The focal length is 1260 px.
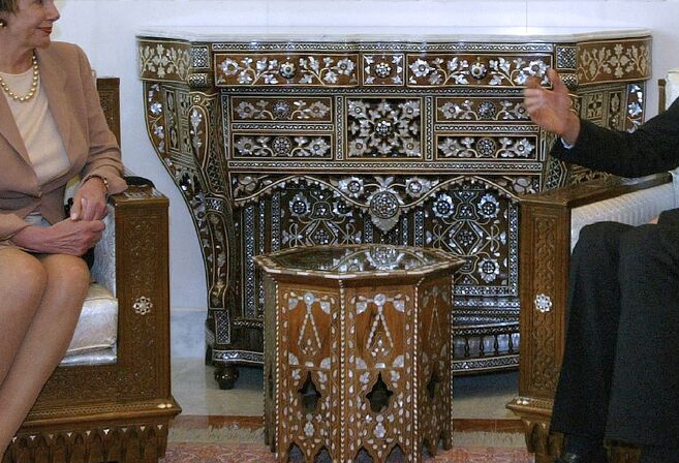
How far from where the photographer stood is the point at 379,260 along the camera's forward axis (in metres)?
3.44

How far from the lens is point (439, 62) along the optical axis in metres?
3.84

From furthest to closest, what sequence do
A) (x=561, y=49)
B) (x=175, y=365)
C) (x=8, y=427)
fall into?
(x=175, y=365) → (x=561, y=49) → (x=8, y=427)

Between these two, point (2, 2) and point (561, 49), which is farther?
point (561, 49)

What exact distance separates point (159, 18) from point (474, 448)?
192 centimetres

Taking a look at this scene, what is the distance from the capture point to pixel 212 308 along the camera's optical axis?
13.8ft

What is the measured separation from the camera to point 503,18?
434 centimetres

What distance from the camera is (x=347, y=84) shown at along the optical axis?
3884mm

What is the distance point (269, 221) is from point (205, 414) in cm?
76

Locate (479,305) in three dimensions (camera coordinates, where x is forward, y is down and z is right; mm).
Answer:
(4230, 249, 470)

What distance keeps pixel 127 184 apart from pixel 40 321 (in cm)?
59

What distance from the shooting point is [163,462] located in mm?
3417

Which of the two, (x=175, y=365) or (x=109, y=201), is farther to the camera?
(x=175, y=365)

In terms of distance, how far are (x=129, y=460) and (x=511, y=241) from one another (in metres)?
1.59

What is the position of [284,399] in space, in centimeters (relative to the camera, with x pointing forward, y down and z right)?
(334, 44, -14)

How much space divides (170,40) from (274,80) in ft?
1.30

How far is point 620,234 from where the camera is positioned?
3.02 meters

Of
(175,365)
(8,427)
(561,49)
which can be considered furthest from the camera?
(175,365)

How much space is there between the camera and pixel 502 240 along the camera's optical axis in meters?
4.29

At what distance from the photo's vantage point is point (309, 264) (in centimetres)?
340

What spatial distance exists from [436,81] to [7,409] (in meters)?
1.63

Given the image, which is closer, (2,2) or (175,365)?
(2,2)

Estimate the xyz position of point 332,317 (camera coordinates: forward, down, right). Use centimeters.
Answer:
(327, 22, -2)
